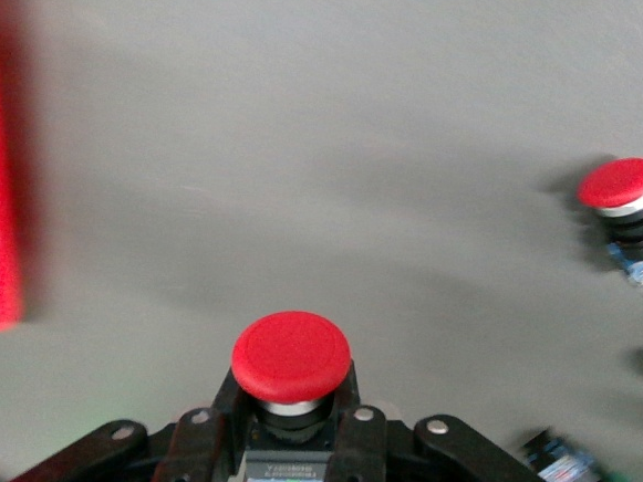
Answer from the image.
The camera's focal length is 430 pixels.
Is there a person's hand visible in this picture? No, there isn't.
I'm wondering how far the spot at (45, 441) is from the red button near (292, 355). [mm] approx. 442 mm
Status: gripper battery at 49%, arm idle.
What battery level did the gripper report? 49%
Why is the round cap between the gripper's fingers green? It's actually red, not green.
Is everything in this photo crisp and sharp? No, the image is somewhat soft, and the red shape at the left edge is especially blurry.
